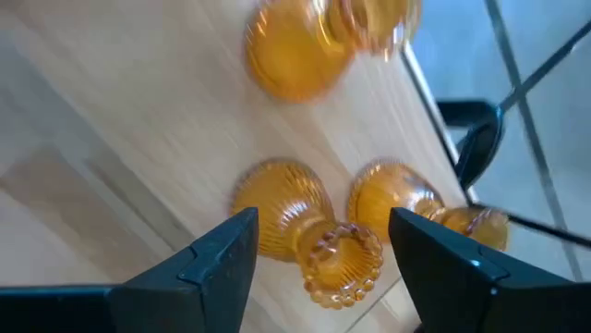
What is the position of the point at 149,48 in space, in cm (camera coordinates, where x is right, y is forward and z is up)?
(-8.2, 16.1, 6.4)

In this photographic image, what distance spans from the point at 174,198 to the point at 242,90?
77 millimetres

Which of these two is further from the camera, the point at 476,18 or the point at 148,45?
the point at 476,18

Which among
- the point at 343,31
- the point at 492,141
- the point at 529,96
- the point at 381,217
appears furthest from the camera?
the point at 529,96

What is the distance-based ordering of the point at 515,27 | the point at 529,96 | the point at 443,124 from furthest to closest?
the point at 529,96 > the point at 515,27 > the point at 443,124

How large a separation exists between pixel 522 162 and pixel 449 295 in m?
2.122

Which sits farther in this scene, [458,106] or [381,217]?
[458,106]

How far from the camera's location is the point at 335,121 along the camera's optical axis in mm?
213

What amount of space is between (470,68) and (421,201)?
157.0 cm

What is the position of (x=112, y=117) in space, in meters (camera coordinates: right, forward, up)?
(-0.101, 0.160, 0.027)

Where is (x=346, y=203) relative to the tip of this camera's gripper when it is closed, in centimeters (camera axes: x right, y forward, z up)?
(2.5, 11.9, -0.8)

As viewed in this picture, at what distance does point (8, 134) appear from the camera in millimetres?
178

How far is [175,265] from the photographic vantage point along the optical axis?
64mm

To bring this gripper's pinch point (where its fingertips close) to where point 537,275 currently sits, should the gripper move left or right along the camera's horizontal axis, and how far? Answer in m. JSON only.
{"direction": "right", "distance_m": 0.038}

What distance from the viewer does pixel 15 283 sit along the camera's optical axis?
0.631 ft

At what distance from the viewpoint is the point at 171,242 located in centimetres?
22.7

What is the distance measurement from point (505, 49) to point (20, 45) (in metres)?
1.926

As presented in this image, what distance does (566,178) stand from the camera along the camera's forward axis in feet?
6.493

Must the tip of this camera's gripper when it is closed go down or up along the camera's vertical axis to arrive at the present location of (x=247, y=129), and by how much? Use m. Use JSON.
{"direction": "up", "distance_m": 0.043}

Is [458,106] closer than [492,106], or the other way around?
[492,106]

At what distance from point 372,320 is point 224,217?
22.5 centimetres

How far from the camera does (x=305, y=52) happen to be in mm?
168

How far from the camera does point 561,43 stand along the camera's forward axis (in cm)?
171.3

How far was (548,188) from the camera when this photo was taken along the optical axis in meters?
1.916

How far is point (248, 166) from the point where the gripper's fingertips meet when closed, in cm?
9.7

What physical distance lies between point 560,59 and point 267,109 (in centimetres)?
225.1

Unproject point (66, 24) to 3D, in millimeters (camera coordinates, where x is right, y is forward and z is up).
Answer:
(-115, 145, 70)
